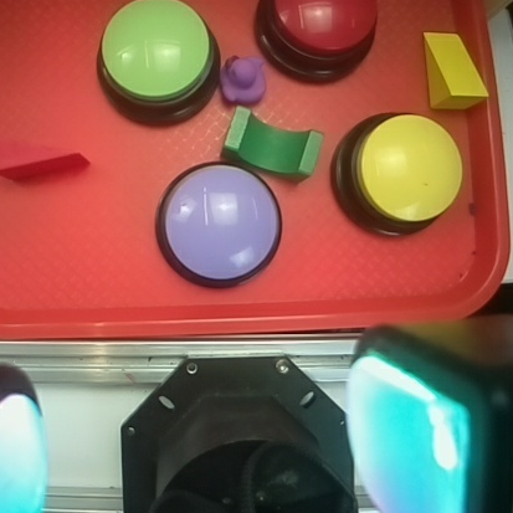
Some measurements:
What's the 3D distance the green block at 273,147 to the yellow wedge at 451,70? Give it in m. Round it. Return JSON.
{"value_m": 0.15}

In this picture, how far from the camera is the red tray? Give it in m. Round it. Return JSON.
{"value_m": 0.29}

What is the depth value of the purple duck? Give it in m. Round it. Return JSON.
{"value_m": 0.28}

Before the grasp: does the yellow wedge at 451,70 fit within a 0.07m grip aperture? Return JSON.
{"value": true}

